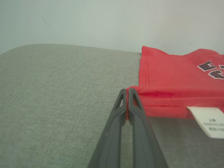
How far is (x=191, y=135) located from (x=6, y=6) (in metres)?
0.698

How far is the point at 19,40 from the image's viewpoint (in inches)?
20.97

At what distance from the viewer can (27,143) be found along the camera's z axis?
4.81 inches

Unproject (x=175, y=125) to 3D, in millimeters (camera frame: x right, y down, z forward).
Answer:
(82, 53, 133)

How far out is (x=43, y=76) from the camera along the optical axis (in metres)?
0.210

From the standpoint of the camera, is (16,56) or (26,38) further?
(26,38)

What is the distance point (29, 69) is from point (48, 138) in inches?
6.28

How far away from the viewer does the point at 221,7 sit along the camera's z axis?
1.166 ft

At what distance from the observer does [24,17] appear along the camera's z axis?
1.563 ft

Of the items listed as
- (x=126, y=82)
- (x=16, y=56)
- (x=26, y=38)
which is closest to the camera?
(x=126, y=82)

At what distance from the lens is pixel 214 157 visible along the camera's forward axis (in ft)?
0.341

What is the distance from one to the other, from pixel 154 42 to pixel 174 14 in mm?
123

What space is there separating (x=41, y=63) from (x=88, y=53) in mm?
103

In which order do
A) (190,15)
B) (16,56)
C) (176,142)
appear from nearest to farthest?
(176,142) < (16,56) < (190,15)

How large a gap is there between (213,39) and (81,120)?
588 mm

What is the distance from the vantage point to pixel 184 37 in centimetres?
44.0

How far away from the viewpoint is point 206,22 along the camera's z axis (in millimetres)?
394

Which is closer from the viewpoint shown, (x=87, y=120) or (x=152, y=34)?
(x=87, y=120)

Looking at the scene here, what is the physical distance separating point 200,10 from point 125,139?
0.523 metres

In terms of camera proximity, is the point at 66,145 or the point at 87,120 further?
the point at 87,120

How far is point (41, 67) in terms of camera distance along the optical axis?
235mm

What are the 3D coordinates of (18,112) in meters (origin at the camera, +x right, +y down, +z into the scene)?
(-0.118, 0.037, 0.152)

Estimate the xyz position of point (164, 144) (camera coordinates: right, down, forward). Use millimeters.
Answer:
(58, 68, 116)
